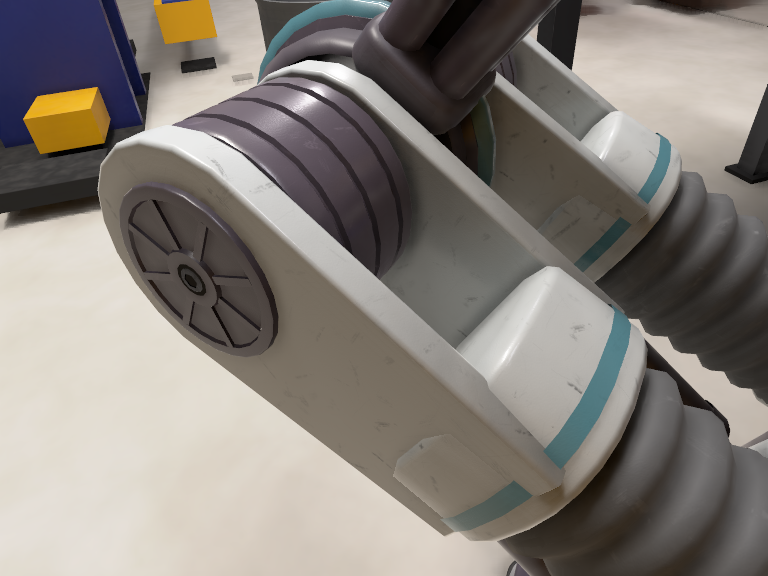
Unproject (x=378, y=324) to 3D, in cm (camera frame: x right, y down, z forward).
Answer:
(-0.2, 1.2, 17.2)

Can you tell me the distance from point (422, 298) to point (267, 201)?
12.1 centimetres

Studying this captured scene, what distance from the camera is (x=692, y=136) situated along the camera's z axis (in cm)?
180.4

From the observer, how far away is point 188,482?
2.919ft

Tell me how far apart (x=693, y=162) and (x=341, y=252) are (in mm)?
1811

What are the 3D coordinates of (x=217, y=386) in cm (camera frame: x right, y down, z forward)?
(-32.8, 19.4, 105.4)

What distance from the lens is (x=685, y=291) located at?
1.072 ft

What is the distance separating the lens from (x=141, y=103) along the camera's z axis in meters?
2.430

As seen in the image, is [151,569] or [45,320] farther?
[45,320]

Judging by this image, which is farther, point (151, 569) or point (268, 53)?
point (151, 569)

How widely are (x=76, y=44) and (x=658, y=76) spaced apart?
2336mm

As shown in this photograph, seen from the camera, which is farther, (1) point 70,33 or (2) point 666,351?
(1) point 70,33

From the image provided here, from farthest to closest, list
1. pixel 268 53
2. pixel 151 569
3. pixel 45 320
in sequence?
pixel 45 320, pixel 151 569, pixel 268 53

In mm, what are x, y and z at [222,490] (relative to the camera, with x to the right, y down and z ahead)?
(-264, 331, 874)

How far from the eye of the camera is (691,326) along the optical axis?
0.341 metres

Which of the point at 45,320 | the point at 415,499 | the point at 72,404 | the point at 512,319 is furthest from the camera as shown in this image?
the point at 45,320

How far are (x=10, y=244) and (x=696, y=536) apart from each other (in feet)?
5.932

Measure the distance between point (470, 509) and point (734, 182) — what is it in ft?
5.615

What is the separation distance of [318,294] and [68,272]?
57.78 inches

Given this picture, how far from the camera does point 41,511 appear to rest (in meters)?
0.865

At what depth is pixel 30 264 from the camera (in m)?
1.446

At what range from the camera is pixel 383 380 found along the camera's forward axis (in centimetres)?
18.7

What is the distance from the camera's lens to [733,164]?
160.0cm
